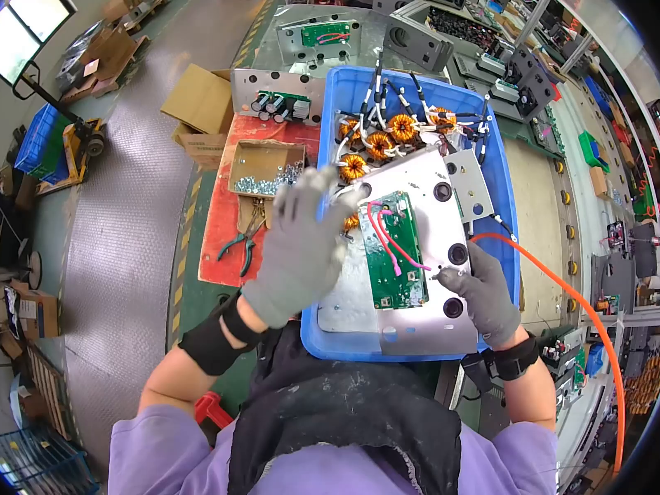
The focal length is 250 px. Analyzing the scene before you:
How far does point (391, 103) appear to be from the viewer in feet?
1.88

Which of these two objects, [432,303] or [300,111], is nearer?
[432,303]

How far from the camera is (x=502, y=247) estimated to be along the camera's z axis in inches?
17.88

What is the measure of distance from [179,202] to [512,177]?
5.923ft

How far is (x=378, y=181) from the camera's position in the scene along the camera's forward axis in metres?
0.36

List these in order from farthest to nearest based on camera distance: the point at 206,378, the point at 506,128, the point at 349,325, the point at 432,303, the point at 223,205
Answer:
1. the point at 506,128
2. the point at 223,205
3. the point at 349,325
4. the point at 432,303
5. the point at 206,378

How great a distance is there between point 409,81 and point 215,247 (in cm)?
63.8

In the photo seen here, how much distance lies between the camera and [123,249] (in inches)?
53.25

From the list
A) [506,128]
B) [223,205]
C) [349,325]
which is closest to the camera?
[349,325]

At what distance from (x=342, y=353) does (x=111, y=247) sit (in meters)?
1.90

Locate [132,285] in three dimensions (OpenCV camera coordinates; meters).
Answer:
(-1.344, 0.271, 1.329)

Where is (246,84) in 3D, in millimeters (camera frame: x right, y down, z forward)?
(-224, -452, 567)

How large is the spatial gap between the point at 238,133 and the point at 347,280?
1.708 ft

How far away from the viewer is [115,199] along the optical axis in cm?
140.6

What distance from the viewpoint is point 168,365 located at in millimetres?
228

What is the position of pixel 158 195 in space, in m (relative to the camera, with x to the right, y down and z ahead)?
(-1.171, -0.358, 1.420)

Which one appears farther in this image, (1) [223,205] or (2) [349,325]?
(1) [223,205]

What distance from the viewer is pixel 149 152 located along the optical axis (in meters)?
1.47

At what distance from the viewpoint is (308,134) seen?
66.0 centimetres

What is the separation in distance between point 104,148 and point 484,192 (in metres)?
2.67

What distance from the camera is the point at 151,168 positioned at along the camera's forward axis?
142.9cm

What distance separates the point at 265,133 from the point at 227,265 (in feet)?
1.25
